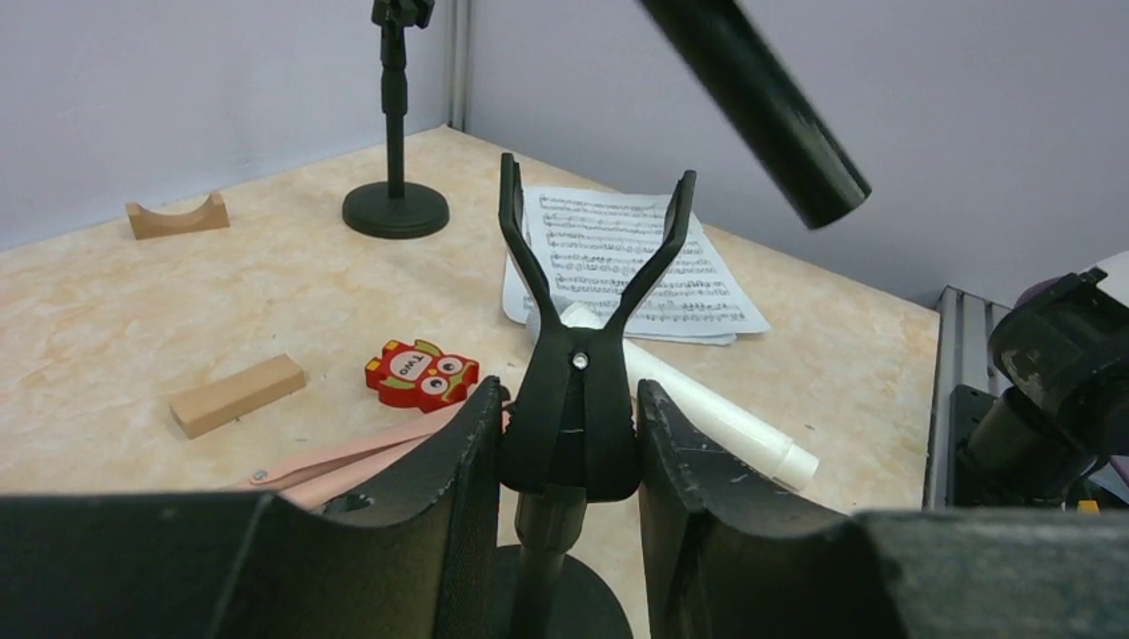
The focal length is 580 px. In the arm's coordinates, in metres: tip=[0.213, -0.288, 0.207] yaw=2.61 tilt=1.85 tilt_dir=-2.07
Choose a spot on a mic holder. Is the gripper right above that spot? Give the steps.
Mic holder: at (570, 466)
Going straight down, the gripper lands at: (573, 394)
Offset right in the image ≈ -0.001 m
Offset up in the image ≈ -0.025 m
Image right, in the arm's axes = (cos(yaw), sin(yaw)) = (cos(2.61), sin(2.61)) = (-0.862, 0.507)
Image up, in the arm's axes = (-sin(yaw), cos(yaw)) = (-0.507, -0.862)
Move = offset right * image right + offset up * image up = -0.001 * (-0.862, 0.507) + (-0.025) * (-0.507, -0.862) = (0.014, 0.021) m
New position = tip + move = (0.213, -0.288) + (0.014, 0.021) = (0.227, -0.267) m
Distance to move = sqrt(0.014^2 + 0.021^2) = 0.025 m
Lined up (within 0.02 m)? 0.025 >= 0.02, so no
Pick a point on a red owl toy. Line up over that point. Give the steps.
Red owl toy: at (421, 378)
Going straight down, the gripper lands at: (573, 394)
Offset right in the image ≈ -0.084 m
Offset up in the image ≈ 0.194 m
Image right, in the arm's axes = (cos(yaw), sin(yaw)) = (cos(2.61), sin(2.61)) = (-0.862, 0.507)
Image up, in the arm's axes = (-sin(yaw), cos(yaw)) = (-0.507, -0.862)
Move = offset right * image right + offset up * image up = -0.084 * (-0.862, 0.507) + 0.194 * (-0.507, -0.862) = (-0.026, -0.210) m
New position = tip + move = (0.213, -0.288) + (-0.026, -0.210) = (0.187, -0.498) m
Distance to move = sqrt((-0.026)^2 + (-0.210)^2) = 0.212 m
Lined up to begin with (within 0.02 m)? 0.212 >= 0.02, so no
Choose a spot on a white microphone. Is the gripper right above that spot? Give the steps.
White microphone: at (758, 445)
Going straight down, the gripper lands at: (573, 394)
Offset right in the image ≈ 0.146 m
Offset up in the image ≈ 0.160 m (as if seen from straight overhead; perspective puts the point's pixel below the landing spot)
Image right, in the arm's axes = (cos(yaw), sin(yaw)) = (cos(2.61), sin(2.61)) = (-0.862, 0.507)
Image up, in the arm's axes = (-sin(yaw), cos(yaw)) = (-0.507, -0.862)
Move = offset right * image right + offset up * image up = 0.146 * (-0.862, 0.507) + 0.160 * (-0.507, -0.862) = (-0.207, -0.064) m
New position = tip + move = (0.213, -0.288) + (-0.207, -0.064) = (0.006, -0.352) m
Distance to move = sqrt((-0.207)^2 + (-0.064)^2) = 0.217 m
Lined up (within 0.02 m)? 0.217 >= 0.02, so no
